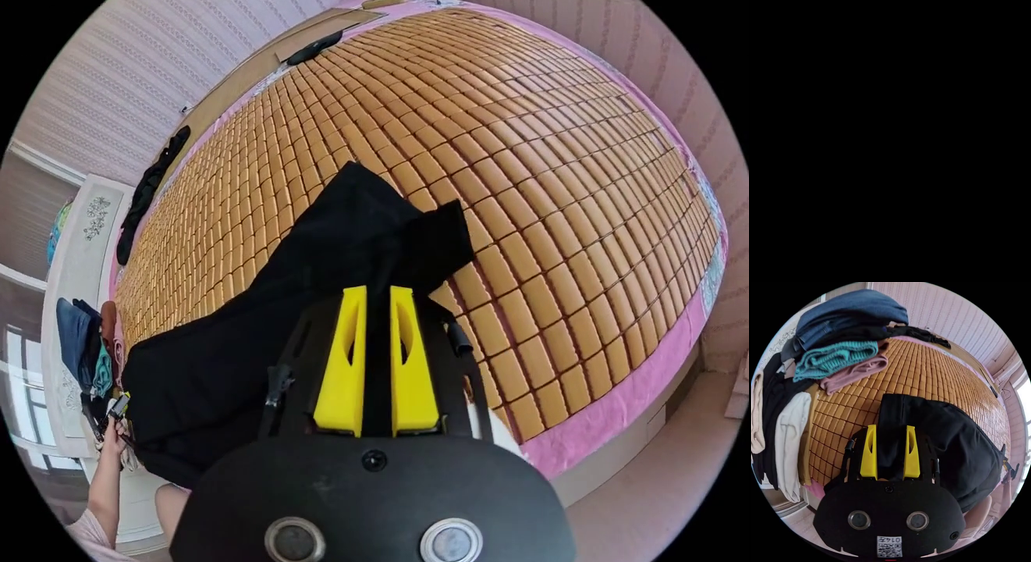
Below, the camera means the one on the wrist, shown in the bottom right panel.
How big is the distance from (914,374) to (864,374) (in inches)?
6.93

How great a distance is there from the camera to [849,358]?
14.4cm

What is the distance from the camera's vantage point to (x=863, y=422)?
0.630ft

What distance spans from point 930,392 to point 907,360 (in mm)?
183

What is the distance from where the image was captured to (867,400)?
21.3cm

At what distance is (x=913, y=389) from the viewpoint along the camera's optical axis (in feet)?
0.769

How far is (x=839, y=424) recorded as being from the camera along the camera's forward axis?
7.33 inches

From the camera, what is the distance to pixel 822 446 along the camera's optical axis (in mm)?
167

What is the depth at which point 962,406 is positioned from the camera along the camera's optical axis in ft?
0.799

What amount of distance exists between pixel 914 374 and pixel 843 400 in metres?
0.252

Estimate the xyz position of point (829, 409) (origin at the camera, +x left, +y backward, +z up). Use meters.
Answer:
(0.183, -0.198, 0.046)

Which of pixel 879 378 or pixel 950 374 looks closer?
pixel 879 378

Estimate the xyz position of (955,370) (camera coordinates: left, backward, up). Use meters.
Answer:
(-0.375, -0.325, 0.319)

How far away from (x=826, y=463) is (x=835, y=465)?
32 mm

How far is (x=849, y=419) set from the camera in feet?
0.630

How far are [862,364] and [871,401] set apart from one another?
137 mm

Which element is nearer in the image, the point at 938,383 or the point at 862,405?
the point at 862,405

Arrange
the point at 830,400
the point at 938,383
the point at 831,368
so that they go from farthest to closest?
the point at 938,383 → the point at 830,400 → the point at 831,368

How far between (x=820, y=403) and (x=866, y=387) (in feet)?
0.539

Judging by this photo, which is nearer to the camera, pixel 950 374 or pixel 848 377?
pixel 848 377

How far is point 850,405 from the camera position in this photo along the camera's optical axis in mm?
205

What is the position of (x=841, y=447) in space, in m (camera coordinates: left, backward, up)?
(0.121, -0.172, -0.053)

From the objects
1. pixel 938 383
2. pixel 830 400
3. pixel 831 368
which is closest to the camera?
pixel 831 368
